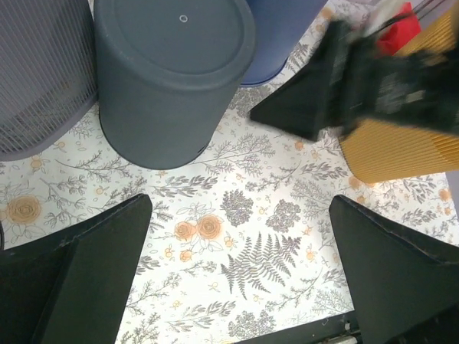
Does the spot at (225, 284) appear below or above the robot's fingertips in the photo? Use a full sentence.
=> The spot at (225, 284) appears below the robot's fingertips in the photo.
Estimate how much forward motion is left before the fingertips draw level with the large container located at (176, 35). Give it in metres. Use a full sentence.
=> The approach depth from the fingertips to the large container located at (176, 35) is about 0.189 metres.
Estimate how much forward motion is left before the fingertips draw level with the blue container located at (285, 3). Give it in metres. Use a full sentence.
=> The approach depth from the fingertips to the blue container located at (285, 3) is about 0.339 metres.
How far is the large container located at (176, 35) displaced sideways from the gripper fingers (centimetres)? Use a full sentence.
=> Laterally, the large container located at (176, 35) lies away from the gripper tips by 6.2 centimetres left.
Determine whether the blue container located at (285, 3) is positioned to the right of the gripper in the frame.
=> yes
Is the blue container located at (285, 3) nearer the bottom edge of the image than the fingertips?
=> No.
